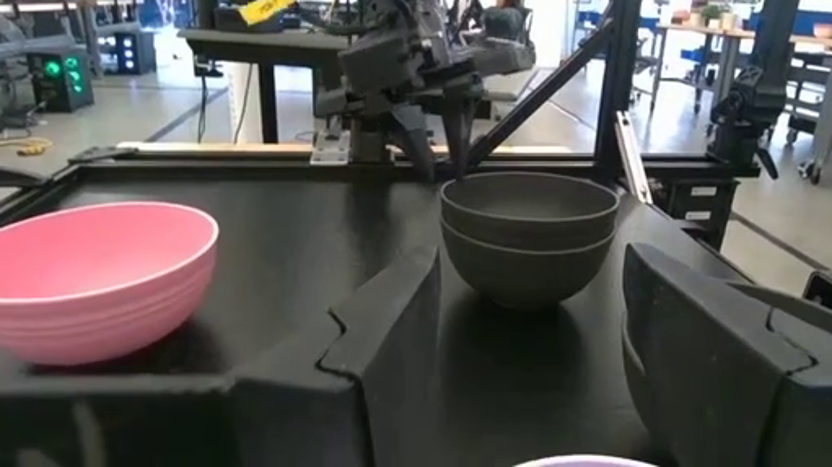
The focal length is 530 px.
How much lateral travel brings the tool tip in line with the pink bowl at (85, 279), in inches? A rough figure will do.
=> Approximately 13 inches to the left.
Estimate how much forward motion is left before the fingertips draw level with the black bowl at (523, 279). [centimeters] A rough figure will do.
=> Looks like 26 centimeters.
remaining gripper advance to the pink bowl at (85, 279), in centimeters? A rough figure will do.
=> Still 25 centimeters.
